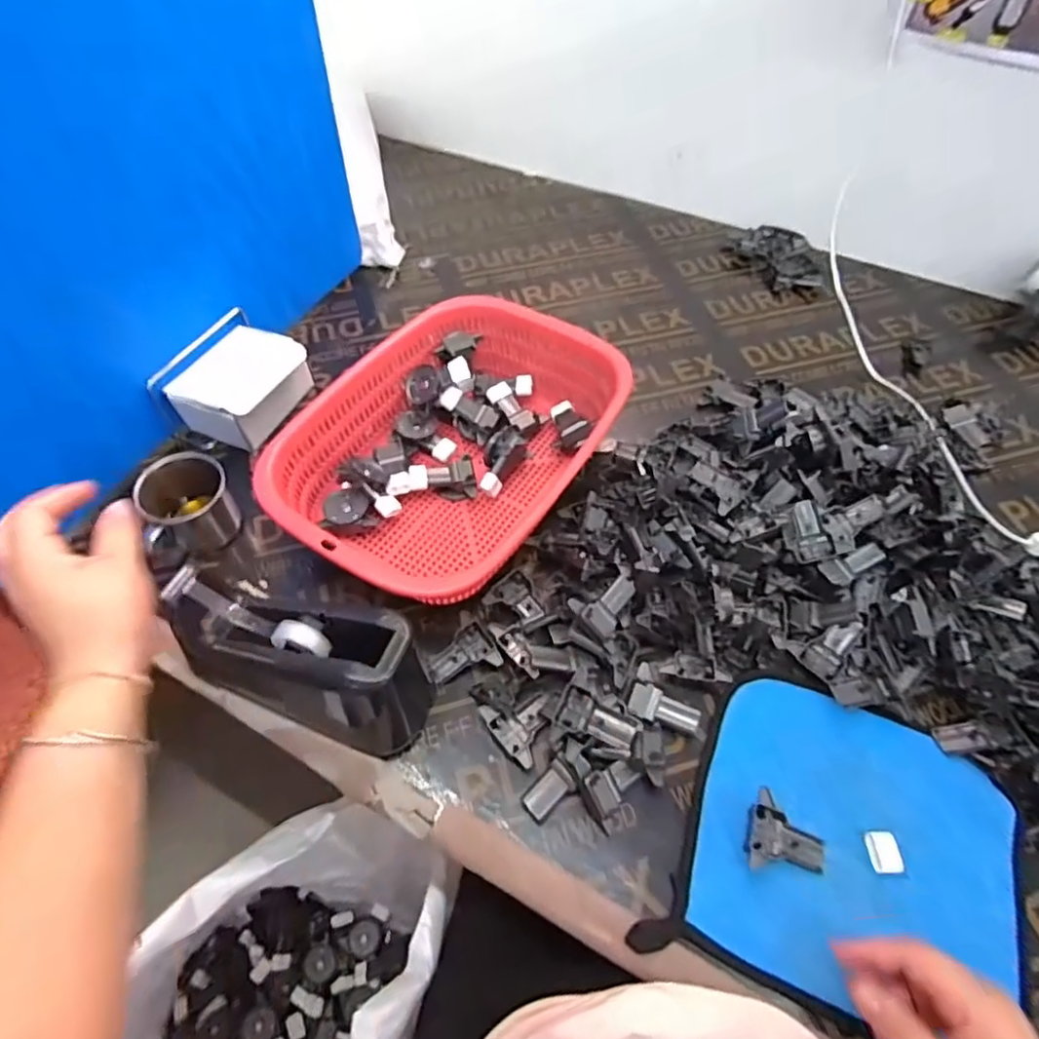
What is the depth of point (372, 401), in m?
0.55
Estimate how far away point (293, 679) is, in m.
0.44
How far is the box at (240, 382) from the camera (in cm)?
67.9
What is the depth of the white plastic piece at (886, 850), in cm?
44.0
